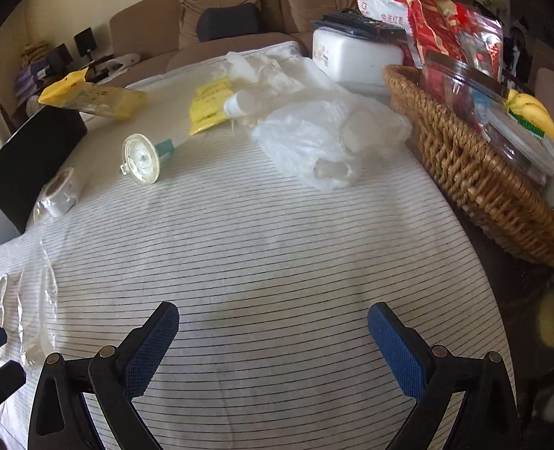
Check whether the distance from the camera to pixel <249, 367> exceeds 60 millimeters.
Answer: Yes.
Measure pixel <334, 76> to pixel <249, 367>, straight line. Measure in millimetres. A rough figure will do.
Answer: 359 millimeters.
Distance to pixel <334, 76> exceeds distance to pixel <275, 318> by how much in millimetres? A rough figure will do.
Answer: 168 millimeters.
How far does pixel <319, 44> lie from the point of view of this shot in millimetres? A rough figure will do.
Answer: 301 millimeters.
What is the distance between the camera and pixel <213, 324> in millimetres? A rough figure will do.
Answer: 112 millimeters.
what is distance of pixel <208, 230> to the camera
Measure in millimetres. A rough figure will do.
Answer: 151 millimeters.
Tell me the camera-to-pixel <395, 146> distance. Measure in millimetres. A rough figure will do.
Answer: 150 millimeters.
